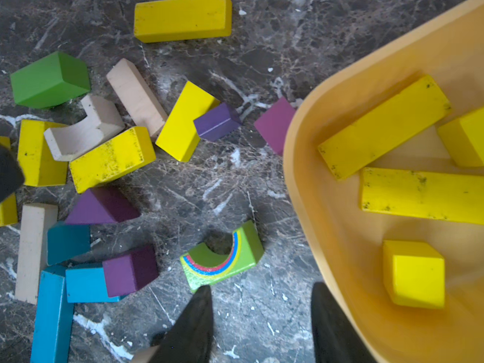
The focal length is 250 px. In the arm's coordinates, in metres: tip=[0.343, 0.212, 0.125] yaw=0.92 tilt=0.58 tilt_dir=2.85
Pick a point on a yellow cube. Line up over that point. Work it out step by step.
Yellow cube: at (413, 264)
Spot straight below the gripper: (292, 232)
Gap right in the picture ≈ 0.078 m
Gap up in the picture ≈ -0.007 m
Picture right, in the arm's axes = (cos(yaw), sin(yaw)) = (cos(0.92), sin(0.92)) = (0.606, 0.796)
Picture up, in the arm's axes = (-sin(yaw), cos(yaw)) = (-0.796, 0.606)
Move = gap right × picture right + gap up × picture up = 0.078 × (0.606, 0.796) + (-0.007) × (-0.796, 0.606) = (0.053, 0.058) m
New position = tip + move = (0.343, 0.212) + (0.053, 0.058) = (0.396, 0.270) m
Length of the move = √(0.053² + 0.058²) = 0.079 m
Lined up before the move (within 0.02 m)? 0.079 ≥ 0.02, so no
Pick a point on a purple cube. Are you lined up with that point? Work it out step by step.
Purple cube: at (131, 272)
Spot straight below the gripper: (292, 232)
Gap right in the picture ≈ -0.130 m
Gap up in the picture ≈ -0.031 m
Picture right, in the arm's axes = (cos(yaw), sin(yaw)) = (cos(0.92), sin(0.92)) = (0.606, 0.796)
Picture up, in the arm's axes = (-sin(yaw), cos(yaw)) = (-0.796, 0.606)
Move = gap right × picture right + gap up × picture up = -0.130 × (0.606, 0.796) + (-0.031) × (-0.796, 0.606) = (-0.054, -0.122) m
New position = tip + move = (0.343, 0.212) + (-0.054, -0.122) = (0.289, 0.090) m
Length of the move = √((-0.054)² + (-0.122)²) = 0.133 m
Lined up (within 0.02 m)? 0.133 ≥ 0.02, so no
